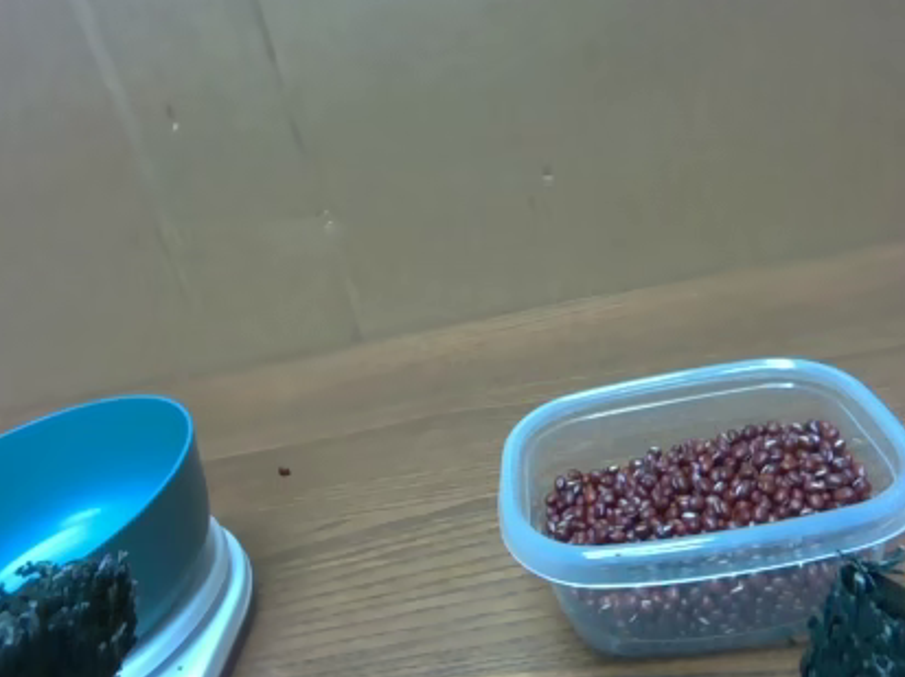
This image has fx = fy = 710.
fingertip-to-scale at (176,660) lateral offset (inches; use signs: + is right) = -5.3
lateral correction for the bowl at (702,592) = right
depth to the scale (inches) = 12.4
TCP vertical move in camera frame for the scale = down
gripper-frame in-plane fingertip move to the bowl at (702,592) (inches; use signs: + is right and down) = 3.1, 4.6
